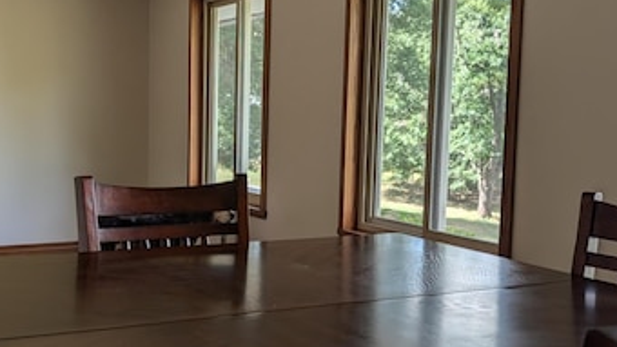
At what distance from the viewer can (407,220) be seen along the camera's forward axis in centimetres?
394

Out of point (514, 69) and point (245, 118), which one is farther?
point (245, 118)

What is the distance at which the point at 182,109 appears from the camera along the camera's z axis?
604 cm

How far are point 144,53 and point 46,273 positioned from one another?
508 centimetres

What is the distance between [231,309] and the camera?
141 centimetres

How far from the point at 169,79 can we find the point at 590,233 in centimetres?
478

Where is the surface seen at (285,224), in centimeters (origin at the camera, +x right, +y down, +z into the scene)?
(-13, 29, 469)

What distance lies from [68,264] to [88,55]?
4.87m

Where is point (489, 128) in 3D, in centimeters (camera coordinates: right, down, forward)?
(75, -19, 347)

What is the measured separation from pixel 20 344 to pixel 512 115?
2412 mm

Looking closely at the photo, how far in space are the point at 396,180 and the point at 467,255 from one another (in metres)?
1.96

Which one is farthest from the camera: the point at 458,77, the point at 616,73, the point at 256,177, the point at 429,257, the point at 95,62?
the point at 95,62

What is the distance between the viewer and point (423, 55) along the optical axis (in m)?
3.83

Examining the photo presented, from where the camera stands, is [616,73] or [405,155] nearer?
[616,73]

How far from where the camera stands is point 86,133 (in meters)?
6.43

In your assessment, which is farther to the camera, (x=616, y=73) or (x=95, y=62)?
(x=95, y=62)

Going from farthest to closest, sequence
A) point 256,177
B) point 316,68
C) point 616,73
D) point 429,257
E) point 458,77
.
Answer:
1. point 256,177
2. point 316,68
3. point 458,77
4. point 616,73
5. point 429,257

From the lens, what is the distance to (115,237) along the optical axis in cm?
200

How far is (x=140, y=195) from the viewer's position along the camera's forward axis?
2.03 meters

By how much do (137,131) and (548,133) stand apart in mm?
4206

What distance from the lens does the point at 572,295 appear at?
1.62 metres

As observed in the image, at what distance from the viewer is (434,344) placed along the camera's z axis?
1.23m

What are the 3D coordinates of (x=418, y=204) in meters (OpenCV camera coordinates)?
(0.51, 0.15, 3.86)
